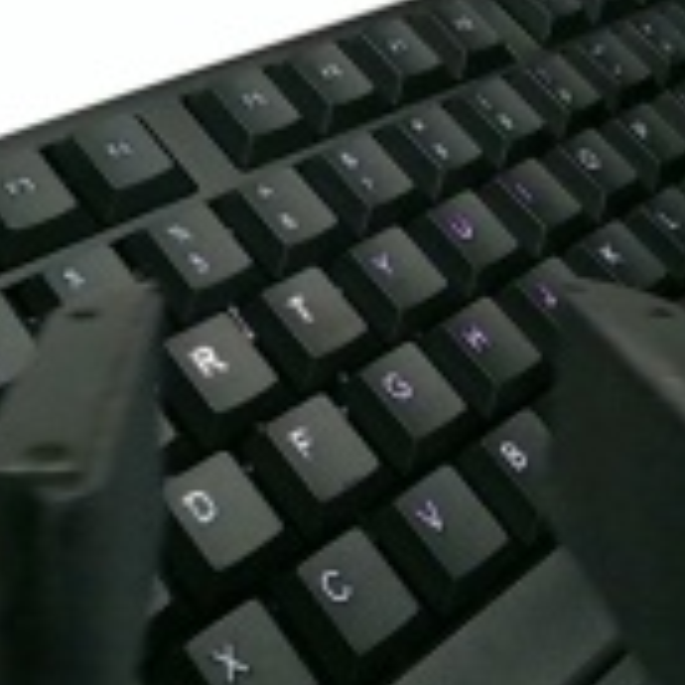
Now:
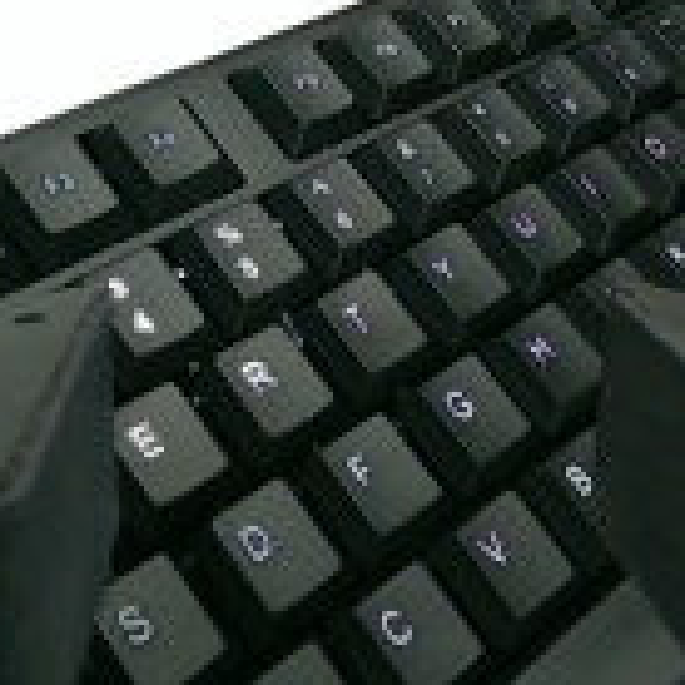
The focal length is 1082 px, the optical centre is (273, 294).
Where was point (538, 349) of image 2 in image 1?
[474, 338]
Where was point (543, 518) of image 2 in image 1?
[478, 490]
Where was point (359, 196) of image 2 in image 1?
[304, 200]
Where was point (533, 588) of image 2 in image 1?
[468, 553]
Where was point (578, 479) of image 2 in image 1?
[512, 454]
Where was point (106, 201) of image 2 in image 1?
[65, 203]
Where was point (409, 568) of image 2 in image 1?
[348, 533]
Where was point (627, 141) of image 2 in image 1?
[562, 154]
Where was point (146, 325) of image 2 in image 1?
hidden
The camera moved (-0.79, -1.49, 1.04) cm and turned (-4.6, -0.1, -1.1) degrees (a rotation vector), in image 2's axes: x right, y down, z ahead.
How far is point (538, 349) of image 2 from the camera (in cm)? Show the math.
In image 1: (474, 338)
Lens distortion: small
Without the rotation = (474, 338) rotated by (4.6, 0.1, 1.1) degrees = (476, 255)
Shift in y = 255 - 349 = -94 px
Pixels from centre = 255 - 294 = -39 px
Depth = (focal length * move down - pixels from centre * move ahead) / shift = (1082 * (-1.49) - (-39) * 1.04) / (-94) = (-1612.18 - (-40.56)) / (-94) = -1571.62 / (-94) = 16.7 cm
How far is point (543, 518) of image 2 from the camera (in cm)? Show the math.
In image 1: (478, 490)
Lens distortion: small
Without the rotation = (478, 490) rotated by (4.6, 0.1, 1.1) degrees = (475, 405)
Shift in y = 405 - 518 = -113 px
Pixels from centre = 405 - 294 = 111 px
Depth = (focal length * move down - pixels from centre * move ahead) / shift = (1082 * (-1.49) - 111 * 1.04) / (-113) = (-1612.18 - 115.44) / (-113) = -1727.62 / (-113) = 15.3 cm
